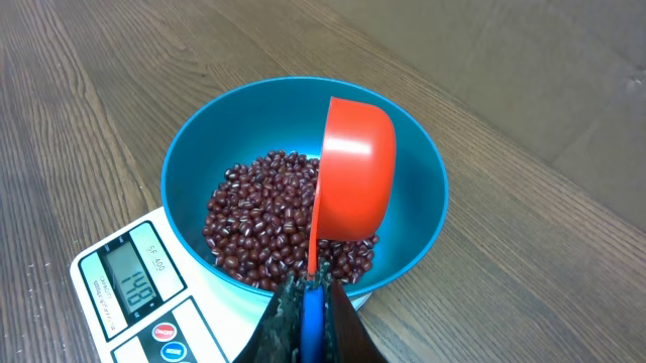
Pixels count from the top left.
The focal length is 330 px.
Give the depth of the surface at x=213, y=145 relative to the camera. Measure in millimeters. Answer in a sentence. The surface at x=213, y=145 lies at roughly 230 mm from the camera.
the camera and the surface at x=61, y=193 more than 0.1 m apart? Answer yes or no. yes
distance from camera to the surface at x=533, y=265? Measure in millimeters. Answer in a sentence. Measured from the camera, the surface at x=533, y=265 is 285 mm away.
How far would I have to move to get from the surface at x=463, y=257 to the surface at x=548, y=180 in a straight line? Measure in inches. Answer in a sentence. The straight-line distance between the surface at x=463, y=257 and the surface at x=548, y=180 is 6.1 in.
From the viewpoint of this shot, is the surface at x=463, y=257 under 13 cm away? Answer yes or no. no
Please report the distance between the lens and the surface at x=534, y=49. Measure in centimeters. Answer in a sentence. The depth of the surface at x=534, y=49 is 32.9 cm.
